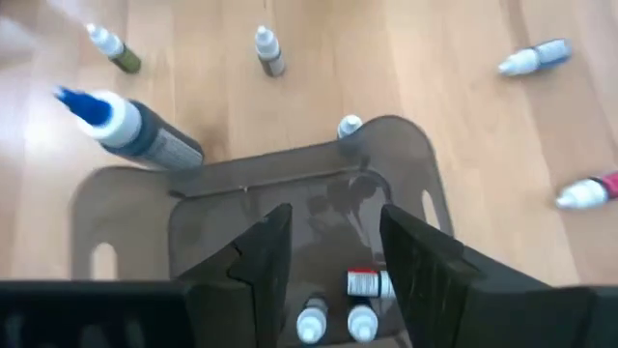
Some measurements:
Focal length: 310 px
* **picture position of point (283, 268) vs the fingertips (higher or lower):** lower
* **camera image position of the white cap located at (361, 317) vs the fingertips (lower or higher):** lower
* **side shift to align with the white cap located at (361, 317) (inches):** right by 0.8
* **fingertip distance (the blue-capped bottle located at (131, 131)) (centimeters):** 13.3
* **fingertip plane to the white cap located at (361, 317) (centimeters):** 4.5
